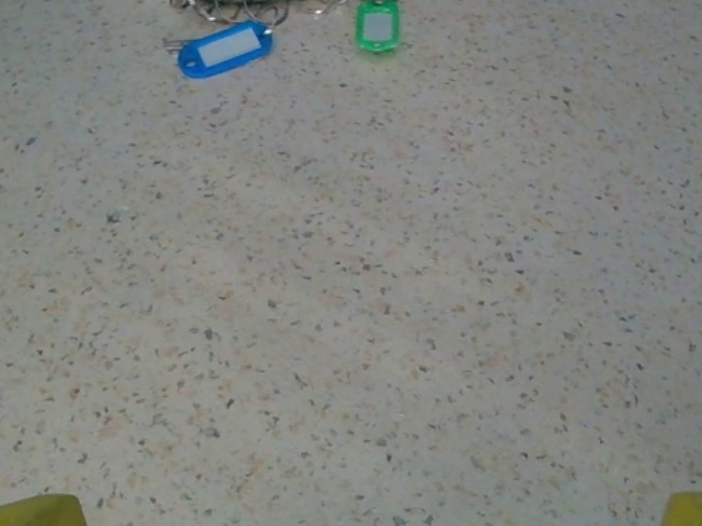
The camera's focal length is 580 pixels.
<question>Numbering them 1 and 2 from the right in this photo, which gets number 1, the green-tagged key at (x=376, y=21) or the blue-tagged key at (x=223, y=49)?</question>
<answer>the green-tagged key</answer>
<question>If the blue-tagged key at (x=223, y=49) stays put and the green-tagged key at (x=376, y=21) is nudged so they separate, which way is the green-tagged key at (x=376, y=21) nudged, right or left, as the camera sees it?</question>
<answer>right</answer>
